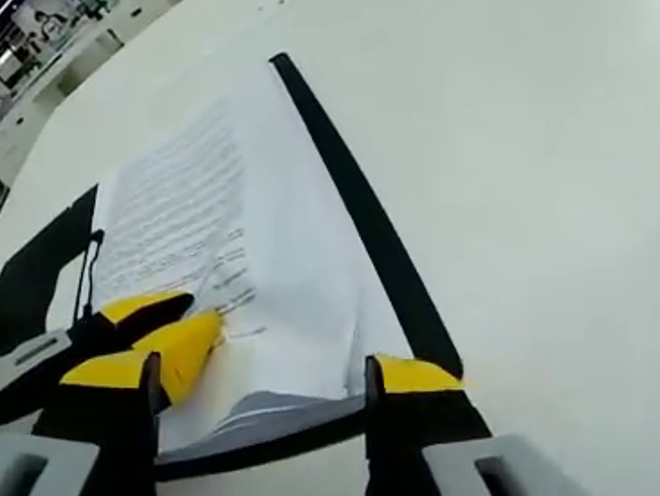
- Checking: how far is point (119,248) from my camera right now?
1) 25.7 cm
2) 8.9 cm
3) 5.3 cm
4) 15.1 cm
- 1
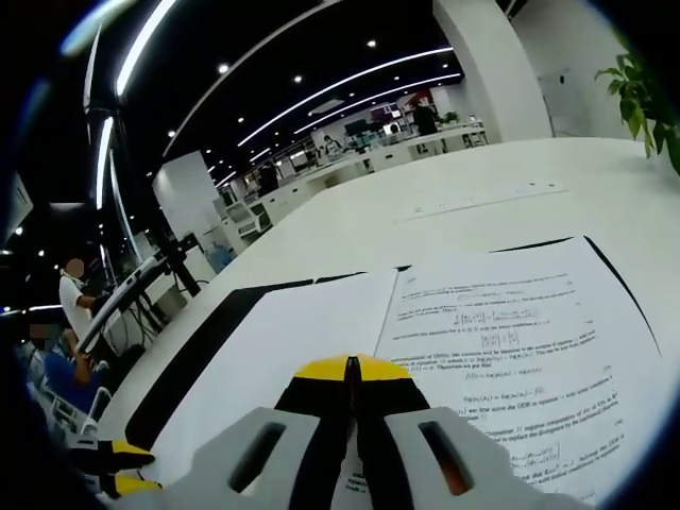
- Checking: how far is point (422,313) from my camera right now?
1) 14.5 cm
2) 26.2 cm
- 1
